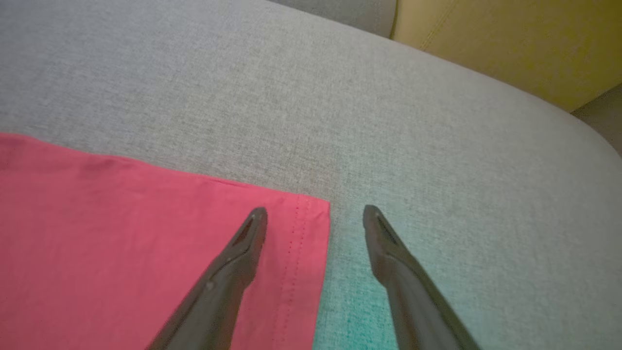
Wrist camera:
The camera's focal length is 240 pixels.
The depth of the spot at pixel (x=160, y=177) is one hundred thirteen millimetres.
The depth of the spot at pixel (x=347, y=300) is one hundred thirteen millimetres.
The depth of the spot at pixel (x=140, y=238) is one hundred one millimetres.
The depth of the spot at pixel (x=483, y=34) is two hundred eighty-five millimetres.
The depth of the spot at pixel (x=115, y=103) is one hundred twenty-five millimetres.
